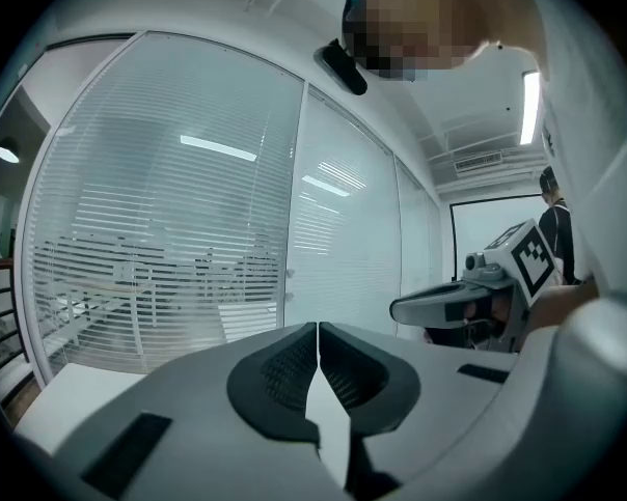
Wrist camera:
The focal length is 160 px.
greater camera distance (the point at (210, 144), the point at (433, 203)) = the point at (433, 203)
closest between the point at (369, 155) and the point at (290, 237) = the point at (290, 237)
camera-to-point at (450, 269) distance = 95.8 inches
